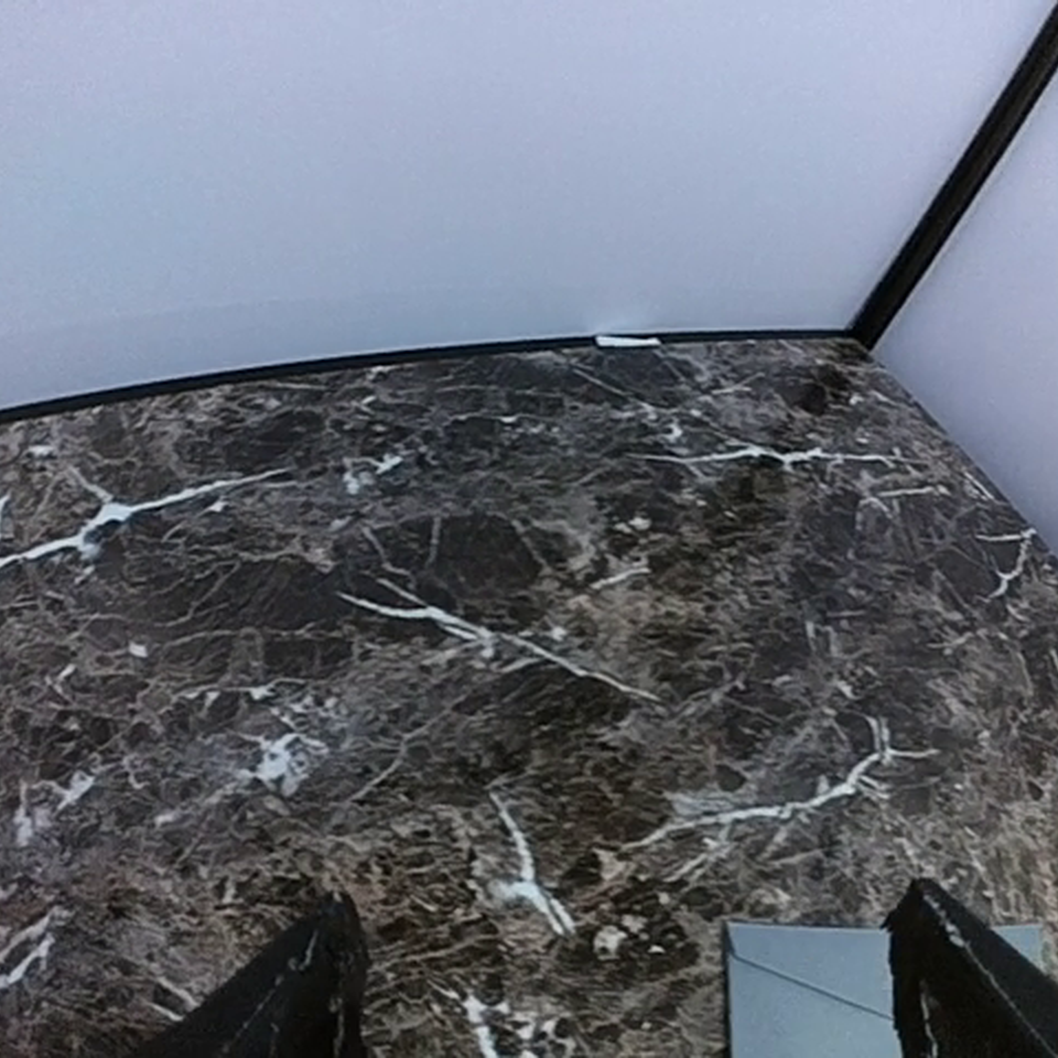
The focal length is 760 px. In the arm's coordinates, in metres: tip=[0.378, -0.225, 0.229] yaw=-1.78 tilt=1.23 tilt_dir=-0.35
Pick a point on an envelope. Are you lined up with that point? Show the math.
Envelope: at (805, 986)
Where the gripper would land if lowered straight down: (416, 1051)
Error right in the picture: about 0.174 m
Error up in the picture: about 0.038 m
Picture right, in the arm's axes = (cos(yaw), sin(yaw)) = (cos(-1.78), sin(-1.78)) = (-0.208, -0.978)
Picture up, in the arm's axes = (-sin(yaw), cos(yaw)) = (0.978, -0.208)
Move = error right * picture right + error up * picture up = 0.174 * (-0.208, -0.978) + 0.038 * (0.978, -0.208) = (0.001, -0.178) m
Target = tip + move = (0.378, -0.225) + (0.001, -0.178) = (0.379, -0.403) m
Distance to move = sqrt(0.001^2 + (-0.178)^2) = 0.178 m
Lined up (within 0.02 m)? 0.178 >= 0.02, so no
